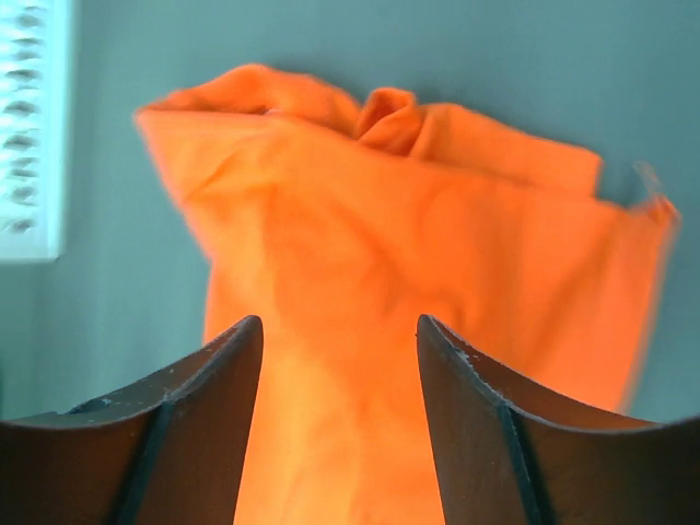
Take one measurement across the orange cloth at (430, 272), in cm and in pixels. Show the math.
Actual span ~ 25.3 cm
Edges: (206, 327), (674, 213)
Span in the image = sqrt((674 - 206)**2 + (327 - 213)**2) = 482 px
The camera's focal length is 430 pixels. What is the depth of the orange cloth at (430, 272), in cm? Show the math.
Distance from the camera = focal length * actual span / span in the image = 430 * 25.3 / 482 = 22.6 cm
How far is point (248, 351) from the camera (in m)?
0.126
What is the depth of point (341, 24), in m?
0.235
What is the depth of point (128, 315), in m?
0.317
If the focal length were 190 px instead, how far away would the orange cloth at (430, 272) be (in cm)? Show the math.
Distance from the camera = focal length * actual span / span in the image = 190 * 25.3 / 482 = 10.0 cm
